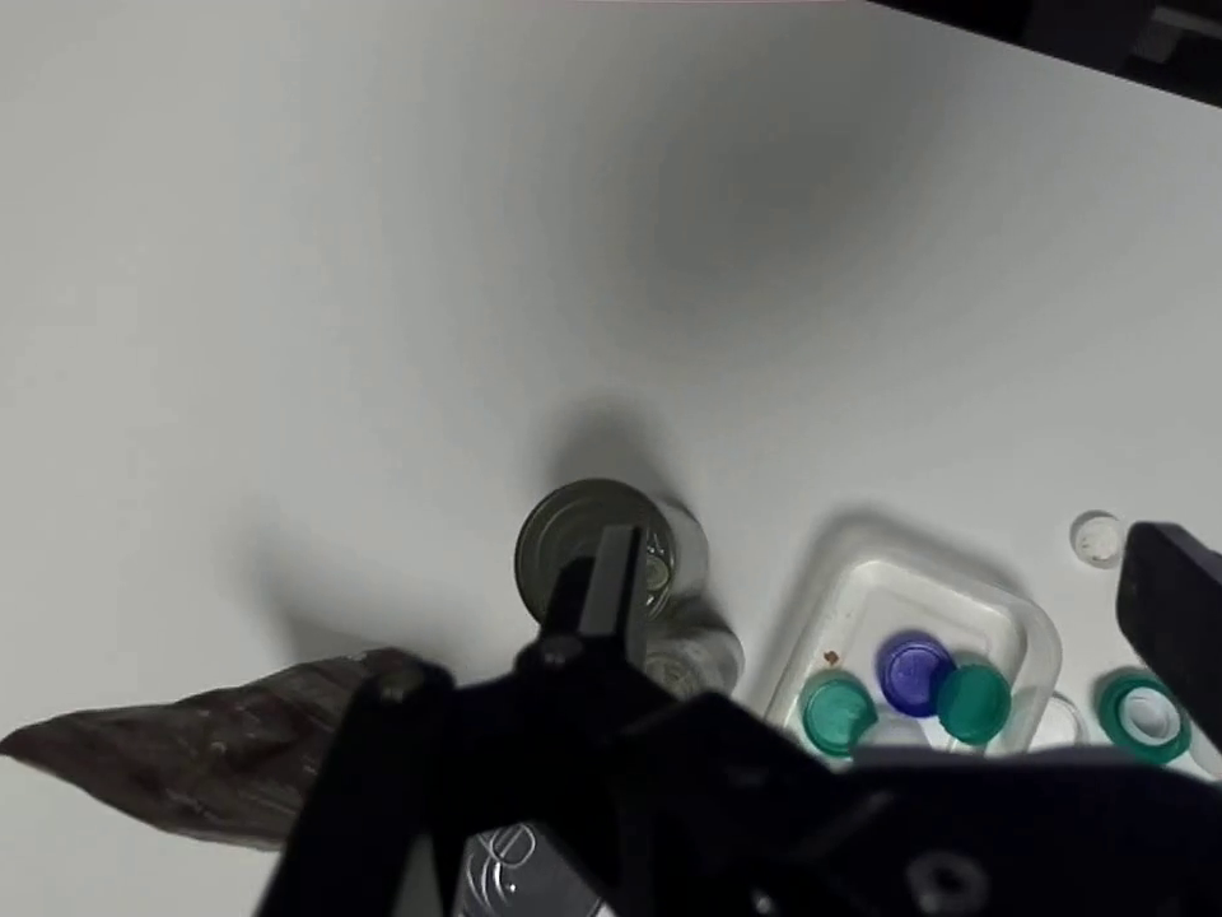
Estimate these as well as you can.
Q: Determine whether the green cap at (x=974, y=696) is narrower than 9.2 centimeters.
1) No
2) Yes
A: 2
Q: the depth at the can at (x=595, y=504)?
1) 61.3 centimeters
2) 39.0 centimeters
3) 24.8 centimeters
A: 2
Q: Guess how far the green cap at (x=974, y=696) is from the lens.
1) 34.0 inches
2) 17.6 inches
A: 2
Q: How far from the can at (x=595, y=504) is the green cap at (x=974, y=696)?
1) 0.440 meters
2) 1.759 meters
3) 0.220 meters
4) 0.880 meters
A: 3
